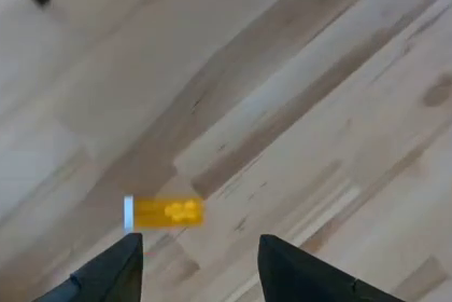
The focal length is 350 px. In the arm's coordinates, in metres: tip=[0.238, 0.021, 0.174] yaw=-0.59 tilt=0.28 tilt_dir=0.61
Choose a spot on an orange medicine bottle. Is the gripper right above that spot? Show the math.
Orange medicine bottle: pixel (165, 213)
Where the gripper would land: (165, 195)
Error right in the picture: about 0.000 m
Error up in the picture: about -0.016 m
Picture right, in the arm's axes = (cos(yaw), sin(yaw)) = (cos(-0.59), sin(-0.59)) = (0.831, -0.556)
Picture up, in the arm's axes = (-sin(yaw), cos(yaw)) = (0.556, 0.831)
Move = error right * picture right + error up * picture up = 0.000 * (0.831, -0.556) + (-0.016) * (0.556, 0.831) = (-0.009, -0.013) m
Target = tip + move = (0.238, 0.021) + (-0.009, -0.013) = (0.229, 0.008) m
Length of the move = sqrt((-0.009)^2 + (-0.013)^2) = 0.016 m
Lined up (within 0.02 m)? 0.016 < 0.02, so yes
